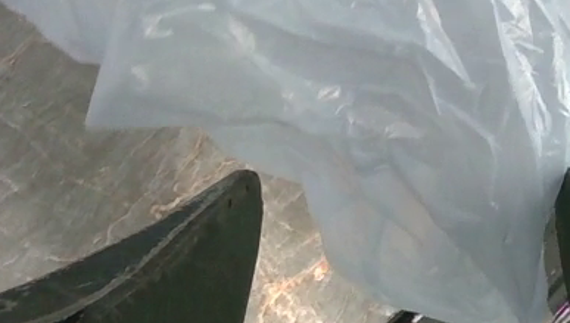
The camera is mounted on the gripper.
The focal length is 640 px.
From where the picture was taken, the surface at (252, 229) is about 5.8 inches away.
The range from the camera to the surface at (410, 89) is 4.7 inches.
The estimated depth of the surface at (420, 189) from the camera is 5.1 inches.
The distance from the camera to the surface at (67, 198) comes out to 11.6 inches.
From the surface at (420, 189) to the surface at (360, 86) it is 1.0 inches.
